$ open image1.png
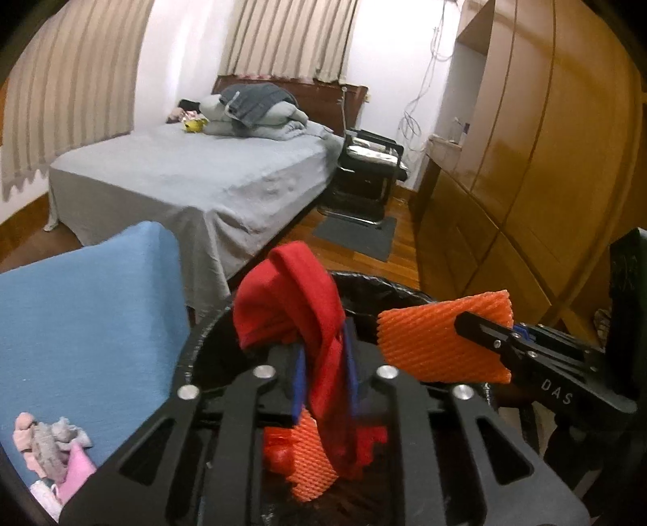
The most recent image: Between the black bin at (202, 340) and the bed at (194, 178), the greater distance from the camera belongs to the bed.
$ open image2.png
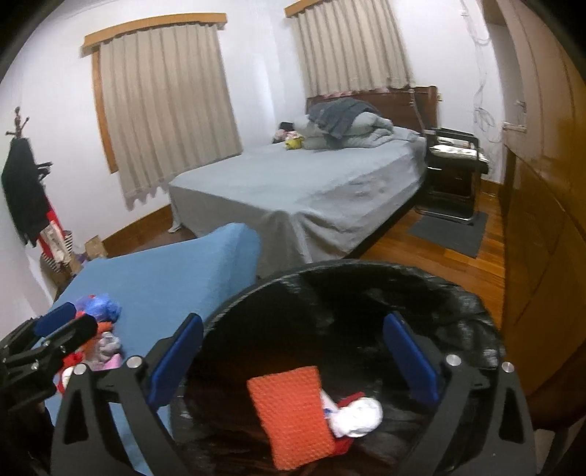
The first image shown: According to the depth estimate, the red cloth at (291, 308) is 8.8 cm from the camera.
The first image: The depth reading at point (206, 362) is 20.5 cm.
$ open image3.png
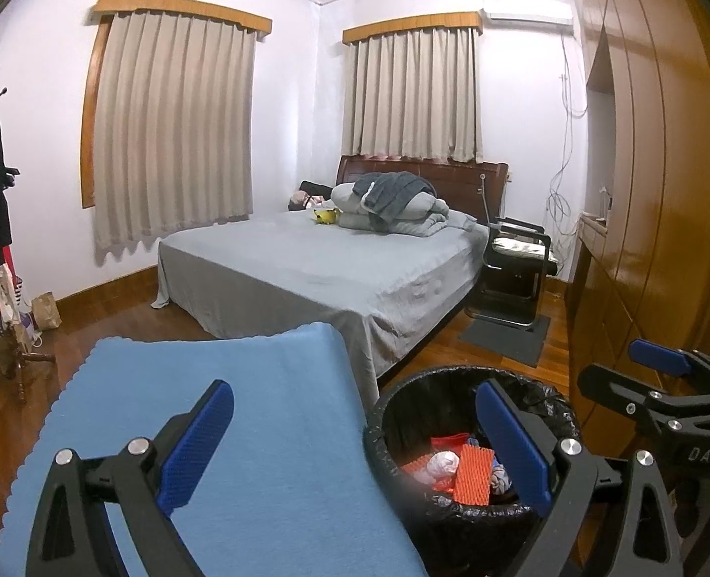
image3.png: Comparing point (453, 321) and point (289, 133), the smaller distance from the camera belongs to point (453, 321).
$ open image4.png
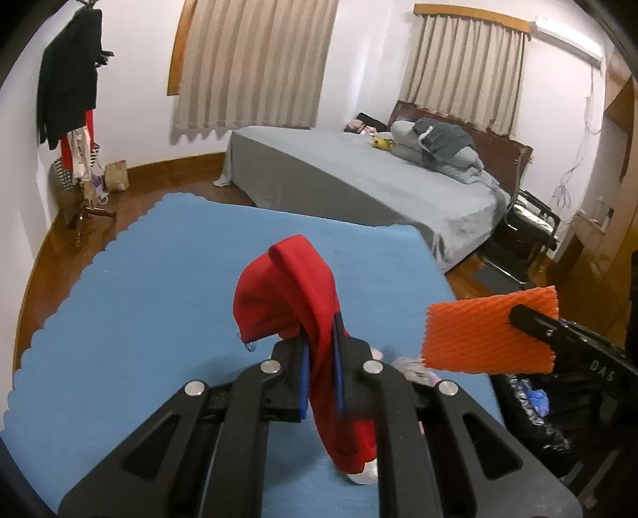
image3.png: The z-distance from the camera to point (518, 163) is 222.6 cm.
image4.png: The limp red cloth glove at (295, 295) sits 8.9 cm from the camera.
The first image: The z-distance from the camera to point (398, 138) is 215.0 cm.
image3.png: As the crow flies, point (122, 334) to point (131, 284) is 71.3 cm.
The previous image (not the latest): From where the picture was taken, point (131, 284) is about 204.6 cm away.
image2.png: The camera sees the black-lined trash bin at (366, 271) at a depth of 29.9 cm.
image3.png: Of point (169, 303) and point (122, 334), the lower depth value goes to point (122, 334).
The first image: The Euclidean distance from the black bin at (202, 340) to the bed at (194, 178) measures 66.6 cm.
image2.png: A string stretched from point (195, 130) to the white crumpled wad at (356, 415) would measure 282.0 cm.
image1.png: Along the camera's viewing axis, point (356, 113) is 206.0 cm out.
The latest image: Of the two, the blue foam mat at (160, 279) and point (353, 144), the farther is point (353, 144).
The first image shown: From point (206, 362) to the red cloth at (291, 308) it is 17.3 cm.
